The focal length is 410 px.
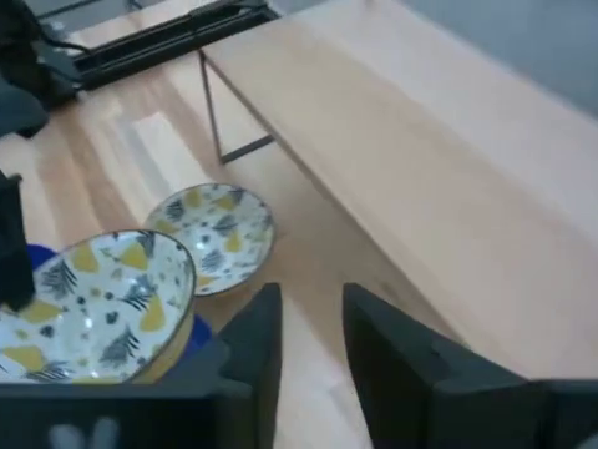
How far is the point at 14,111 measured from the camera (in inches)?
7.01

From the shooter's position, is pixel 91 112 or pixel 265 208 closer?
pixel 265 208

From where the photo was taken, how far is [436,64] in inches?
13.66

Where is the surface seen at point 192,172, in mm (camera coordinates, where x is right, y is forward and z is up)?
(-128, 478, 62)

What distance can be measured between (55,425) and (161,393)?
0.011 metres

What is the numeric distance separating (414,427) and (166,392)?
0.151 feet

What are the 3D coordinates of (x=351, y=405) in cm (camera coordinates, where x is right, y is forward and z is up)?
(4.2, 32.7, -14.6)

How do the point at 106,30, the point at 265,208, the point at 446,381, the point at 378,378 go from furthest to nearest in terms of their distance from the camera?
1. the point at 106,30
2. the point at 265,208
3. the point at 378,378
4. the point at 446,381

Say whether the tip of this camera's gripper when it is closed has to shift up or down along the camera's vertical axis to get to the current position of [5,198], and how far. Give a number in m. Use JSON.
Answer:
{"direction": "up", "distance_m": 0.034}

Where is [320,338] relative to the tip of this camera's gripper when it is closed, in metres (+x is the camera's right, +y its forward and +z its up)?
(0.015, 0.251, -0.082)

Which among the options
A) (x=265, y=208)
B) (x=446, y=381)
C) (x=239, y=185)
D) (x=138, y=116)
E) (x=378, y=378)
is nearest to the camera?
(x=446, y=381)

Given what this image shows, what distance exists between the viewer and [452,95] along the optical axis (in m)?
0.323

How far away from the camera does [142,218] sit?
0.438 meters

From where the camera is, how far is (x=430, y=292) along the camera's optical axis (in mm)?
225

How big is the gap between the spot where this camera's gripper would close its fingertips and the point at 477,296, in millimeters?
148

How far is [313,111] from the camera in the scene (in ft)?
1.028

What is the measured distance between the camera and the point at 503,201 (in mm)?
261

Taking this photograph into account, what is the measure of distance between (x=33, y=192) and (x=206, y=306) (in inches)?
10.65

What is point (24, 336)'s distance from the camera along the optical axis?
225 mm

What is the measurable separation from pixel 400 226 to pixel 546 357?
9.9 centimetres

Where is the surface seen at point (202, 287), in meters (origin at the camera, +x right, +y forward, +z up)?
(-0.092, 0.379, -0.060)

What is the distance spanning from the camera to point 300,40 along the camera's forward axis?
14.62 inches

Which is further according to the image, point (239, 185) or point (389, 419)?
point (239, 185)

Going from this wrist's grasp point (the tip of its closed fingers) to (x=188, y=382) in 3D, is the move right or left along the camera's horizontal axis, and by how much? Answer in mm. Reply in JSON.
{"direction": "left", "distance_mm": 19}

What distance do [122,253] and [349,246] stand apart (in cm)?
23.0

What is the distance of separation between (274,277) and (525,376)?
23.8 centimetres

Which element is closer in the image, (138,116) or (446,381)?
(446,381)
